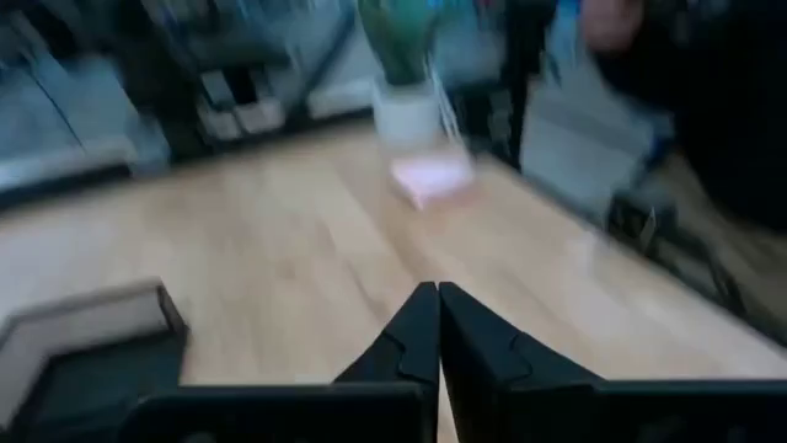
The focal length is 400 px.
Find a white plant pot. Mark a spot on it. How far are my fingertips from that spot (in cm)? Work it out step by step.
Where the fingertips would meet: at (433, 295), depth ~ 11.0 cm
White plant pot: at (406, 105), depth ~ 54.0 cm
Forward = object depth - fingertip depth = 54.0 - 11.0 = 43.0 cm
Right of the fingertips ~ 0.3 cm
Down from the fingertips ~ -18.3 cm
Total distance = sqrt(forward**2 + right**2 + down**2) = sqrt(43.0**2 + 0.3**2 + (-18.3)**2) = 46.7 cm
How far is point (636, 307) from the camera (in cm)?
30.9
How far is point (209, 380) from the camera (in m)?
0.283
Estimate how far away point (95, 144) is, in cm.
59.8
